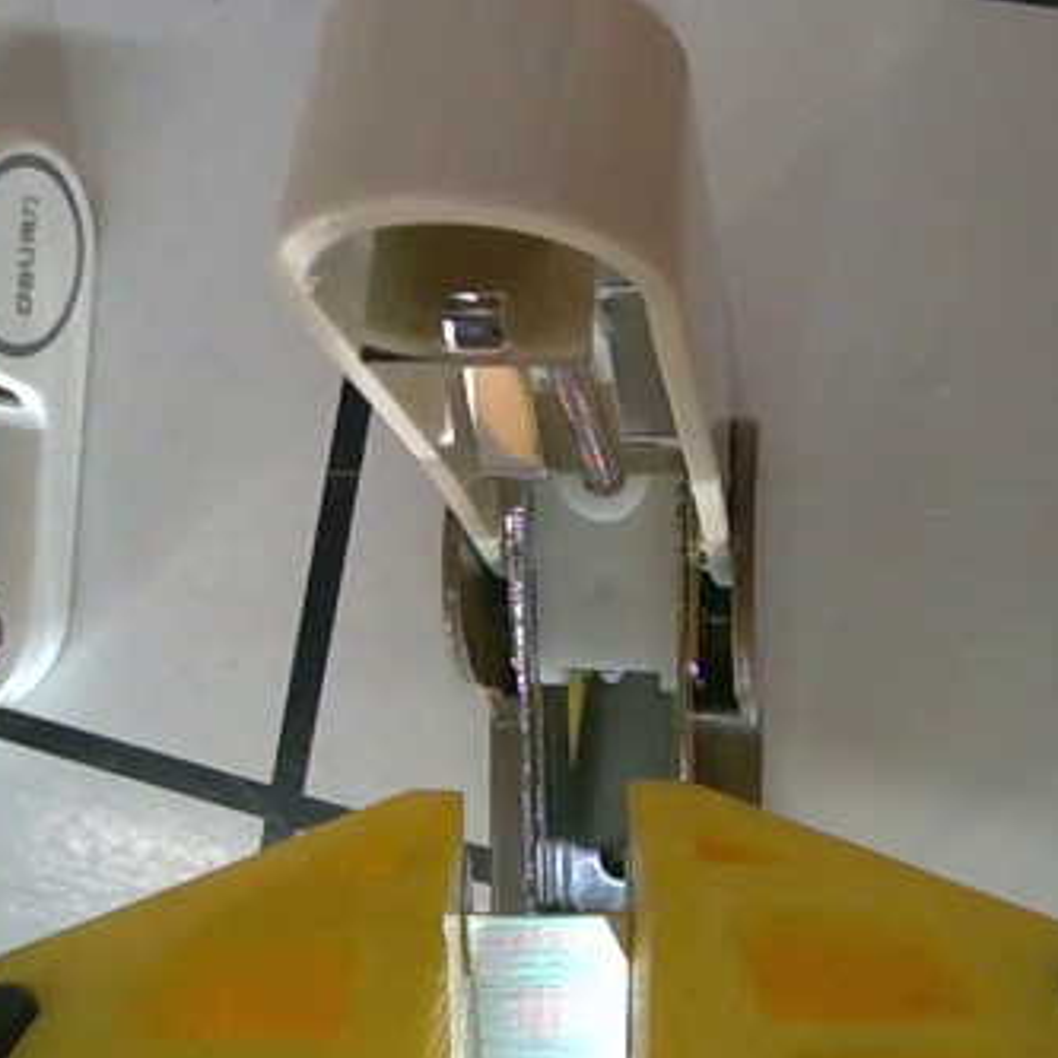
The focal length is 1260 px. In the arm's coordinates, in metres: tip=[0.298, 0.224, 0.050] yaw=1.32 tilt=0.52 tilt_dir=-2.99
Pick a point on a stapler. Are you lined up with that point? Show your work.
Stapler: pixel (583, 573)
Spot straight below the gripper: (586, 787)
Gap right in the picture ≈ 0.000 m
Gap up in the picture ≈ 0.019 m
Picture right, in the arm's axes = (cos(yaw), sin(yaw)) = (cos(1.32), sin(1.32)) = (0.248, 0.969)
Picture up, in the arm's axes = (-sin(yaw), cos(yaw)) = (-0.969, 0.248)
Move = gap right · picture right + gap up · picture up = 0.000 · (0.248, 0.969) + 0.019 · (-0.969, 0.248) = (-0.018, 0.005) m
Target = tip + move = (0.298, 0.224) + (-0.018, 0.005) = (0.280, 0.229) m
Length of the move = √((-0.018)² + 0.005²) = 0.019 m
Lined up (within 0.02 m)? 0.019 < 0.02, so yes
